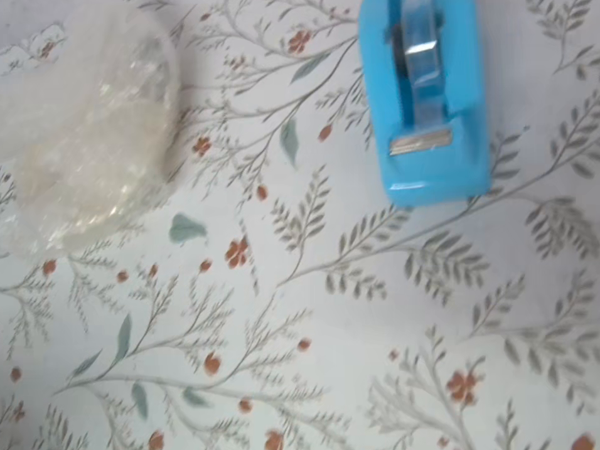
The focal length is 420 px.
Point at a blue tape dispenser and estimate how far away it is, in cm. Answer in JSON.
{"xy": [417, 20], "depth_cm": 18.2}
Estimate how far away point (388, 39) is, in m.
0.195
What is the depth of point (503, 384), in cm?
17.8
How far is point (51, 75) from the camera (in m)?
0.284
